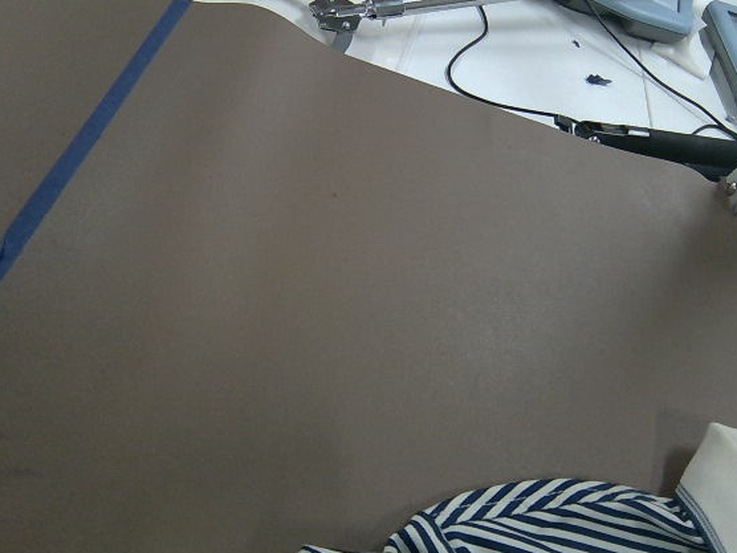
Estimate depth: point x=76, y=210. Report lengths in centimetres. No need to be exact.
It's 28 centimetres away.

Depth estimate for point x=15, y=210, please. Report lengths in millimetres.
Around 269 millimetres.

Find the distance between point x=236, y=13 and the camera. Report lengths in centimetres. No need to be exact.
Approximately 38 centimetres.

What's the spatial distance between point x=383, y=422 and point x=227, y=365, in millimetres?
That's roughly 69 millimetres.

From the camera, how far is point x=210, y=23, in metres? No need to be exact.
Maybe 0.37 metres.

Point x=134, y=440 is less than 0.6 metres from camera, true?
yes

